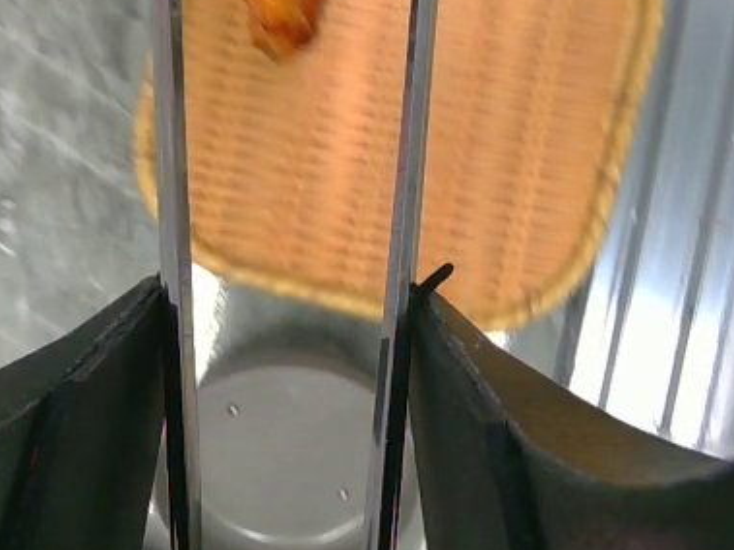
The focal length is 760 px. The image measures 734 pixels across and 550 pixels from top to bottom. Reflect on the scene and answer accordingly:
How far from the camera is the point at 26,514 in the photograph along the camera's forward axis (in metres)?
0.08

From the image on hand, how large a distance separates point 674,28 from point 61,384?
0.31 m

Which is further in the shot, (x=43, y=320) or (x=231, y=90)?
(x=43, y=320)

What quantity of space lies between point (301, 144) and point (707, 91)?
17.7 centimetres

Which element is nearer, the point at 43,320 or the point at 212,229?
the point at 212,229

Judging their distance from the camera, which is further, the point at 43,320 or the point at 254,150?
the point at 43,320

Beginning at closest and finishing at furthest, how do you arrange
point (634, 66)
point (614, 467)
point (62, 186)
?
point (614, 467) → point (634, 66) → point (62, 186)

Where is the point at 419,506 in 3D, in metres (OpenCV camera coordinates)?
(0.023, 0.103, 0.353)

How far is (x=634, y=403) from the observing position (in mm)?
348

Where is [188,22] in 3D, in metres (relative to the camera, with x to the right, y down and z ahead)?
(-0.074, -0.105, 0.303)

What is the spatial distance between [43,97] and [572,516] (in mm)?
328

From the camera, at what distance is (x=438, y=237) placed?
32.3 centimetres

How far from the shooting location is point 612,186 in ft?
1.02

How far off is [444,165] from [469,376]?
9.17 inches

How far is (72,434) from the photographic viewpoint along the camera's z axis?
0.09 m

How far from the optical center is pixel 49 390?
8.8 cm

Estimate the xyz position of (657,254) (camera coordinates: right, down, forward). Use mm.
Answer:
(126, -9, 339)

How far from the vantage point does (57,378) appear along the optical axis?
0.303ft

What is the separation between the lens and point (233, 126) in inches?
12.39

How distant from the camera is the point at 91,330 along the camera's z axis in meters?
0.11

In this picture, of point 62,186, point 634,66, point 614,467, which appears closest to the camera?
point 614,467

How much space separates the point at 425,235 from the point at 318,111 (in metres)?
0.07

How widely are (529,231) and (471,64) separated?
0.07 metres
